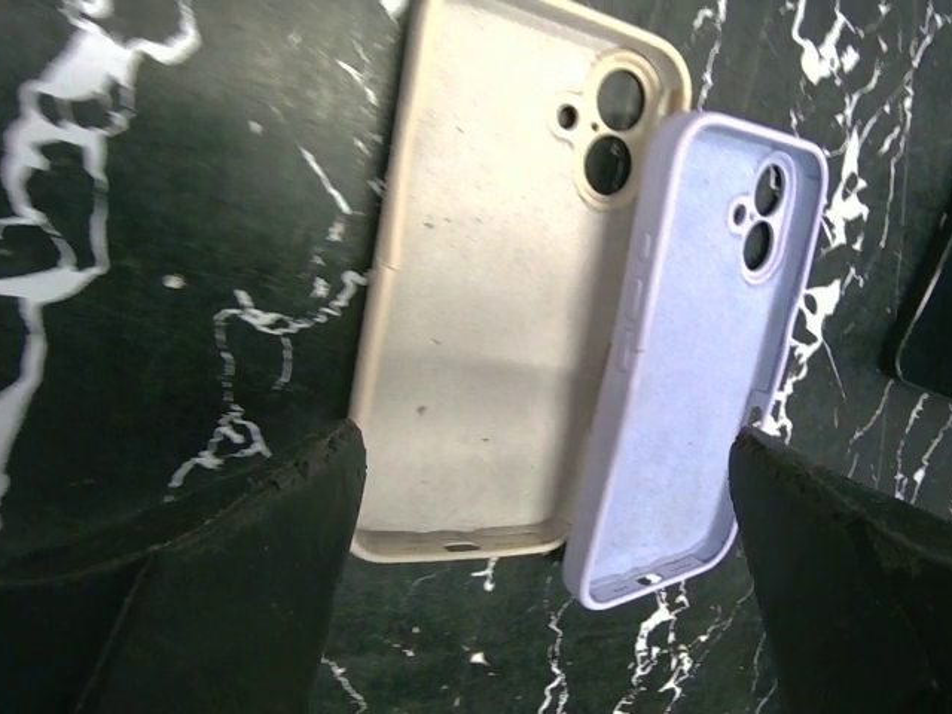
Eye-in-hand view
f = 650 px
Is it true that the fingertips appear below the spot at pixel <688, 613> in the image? no
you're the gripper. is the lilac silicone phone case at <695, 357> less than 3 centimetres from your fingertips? no
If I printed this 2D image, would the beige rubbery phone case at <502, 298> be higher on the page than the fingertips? yes
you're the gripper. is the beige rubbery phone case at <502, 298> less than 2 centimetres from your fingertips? no
